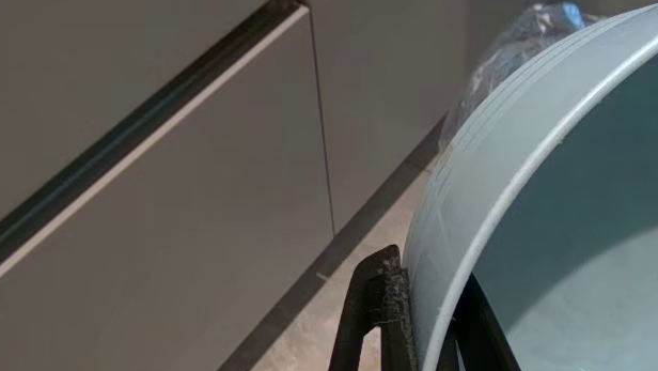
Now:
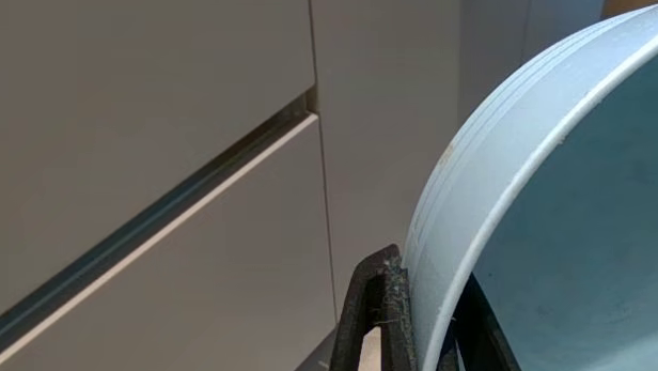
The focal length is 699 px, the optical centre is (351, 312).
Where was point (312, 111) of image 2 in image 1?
[302, 3]
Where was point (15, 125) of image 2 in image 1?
out of view
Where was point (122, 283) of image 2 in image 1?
[92, 214]
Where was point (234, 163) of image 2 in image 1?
[214, 67]
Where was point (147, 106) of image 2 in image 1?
[105, 5]
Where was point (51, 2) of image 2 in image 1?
out of view
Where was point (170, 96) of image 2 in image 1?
out of view
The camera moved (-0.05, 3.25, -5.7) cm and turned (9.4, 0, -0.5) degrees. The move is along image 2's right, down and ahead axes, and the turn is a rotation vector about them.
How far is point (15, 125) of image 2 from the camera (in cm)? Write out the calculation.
Same point in image 1: out of view, so can't triangulate
Depth ~ 41.5 cm
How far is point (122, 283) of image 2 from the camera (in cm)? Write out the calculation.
Same point in image 1: (92, 214)
Lens distortion: small
Corrected for the turn = (92, 214) rotated by (-9.4, 0, 0.5) degrees = (95, 327)
Shift in y = 327 - 283 = 44 px
Pixels from centre = 327 - 312 = 15 px
Depth = (focal length * move down - pixels from centre * move ahead) / shift = (699 * 3.25 - 15 * (-5.7)) / 44 = (2271.75 - (-85.5)) / 44 = 2357.25 / 44 = 53.6 cm
